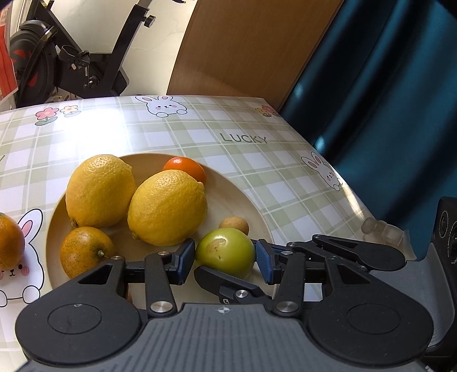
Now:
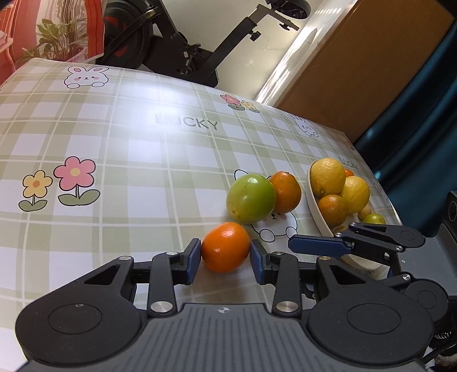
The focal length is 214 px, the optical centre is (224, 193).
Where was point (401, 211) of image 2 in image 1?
[360, 186]
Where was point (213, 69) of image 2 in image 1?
[116, 71]
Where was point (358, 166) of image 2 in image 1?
[270, 138]
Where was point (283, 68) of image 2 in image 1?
hidden
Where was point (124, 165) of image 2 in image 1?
out of view
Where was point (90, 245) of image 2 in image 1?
out of view
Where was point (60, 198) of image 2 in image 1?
out of view
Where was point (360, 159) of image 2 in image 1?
[281, 127]
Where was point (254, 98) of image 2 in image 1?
hidden
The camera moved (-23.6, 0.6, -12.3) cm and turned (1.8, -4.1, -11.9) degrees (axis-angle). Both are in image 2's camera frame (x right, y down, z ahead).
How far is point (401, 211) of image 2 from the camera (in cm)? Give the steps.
In image 1: (360, 186)
Lens distortion: too large to triangulate
Depth: about 49.7 cm
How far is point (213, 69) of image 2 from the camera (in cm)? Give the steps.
In image 1: (116, 71)
Lens distortion: too large to triangulate
Depth: about 87.3 cm
